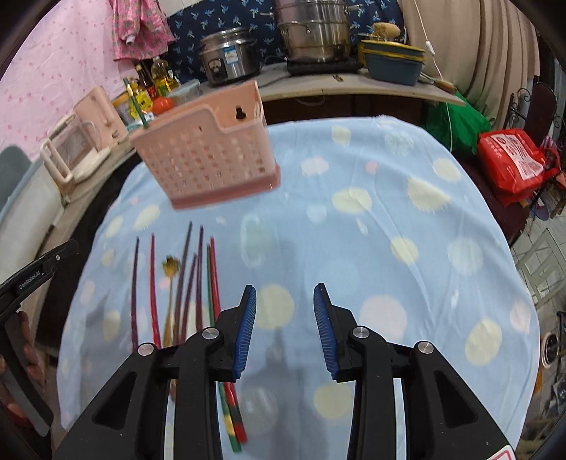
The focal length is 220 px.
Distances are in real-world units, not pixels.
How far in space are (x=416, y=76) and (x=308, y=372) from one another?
812 millimetres

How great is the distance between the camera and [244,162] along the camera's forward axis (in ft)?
0.895

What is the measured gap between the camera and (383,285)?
194mm

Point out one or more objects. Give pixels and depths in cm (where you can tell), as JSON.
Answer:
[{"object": "pink perforated utensil basket", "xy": [209, 159], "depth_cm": 26.2}, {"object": "red bag", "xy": [513, 159]}, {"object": "gold spoon", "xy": [171, 265], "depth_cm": 25.2}, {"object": "blue spotted cloth", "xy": [371, 248], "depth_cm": 21.9}]

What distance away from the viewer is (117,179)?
0.537m

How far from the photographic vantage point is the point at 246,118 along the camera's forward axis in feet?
0.900

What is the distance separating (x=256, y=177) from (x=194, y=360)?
26.5 cm

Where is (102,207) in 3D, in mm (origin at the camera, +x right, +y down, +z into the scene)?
(-601, -101, 531)

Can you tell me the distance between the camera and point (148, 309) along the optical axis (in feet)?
0.751

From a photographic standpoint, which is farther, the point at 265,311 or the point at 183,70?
the point at 183,70

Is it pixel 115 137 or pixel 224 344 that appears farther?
pixel 115 137

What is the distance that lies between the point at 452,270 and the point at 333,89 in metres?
0.560

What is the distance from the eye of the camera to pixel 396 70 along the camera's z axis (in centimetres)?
46.8

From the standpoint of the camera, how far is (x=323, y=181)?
0.987 ft

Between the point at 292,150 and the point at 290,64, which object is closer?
the point at 292,150

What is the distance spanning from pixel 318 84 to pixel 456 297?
0.656 meters

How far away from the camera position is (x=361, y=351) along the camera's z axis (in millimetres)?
69

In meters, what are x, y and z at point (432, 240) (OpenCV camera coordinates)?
(0.167, 0.003, 0.207)
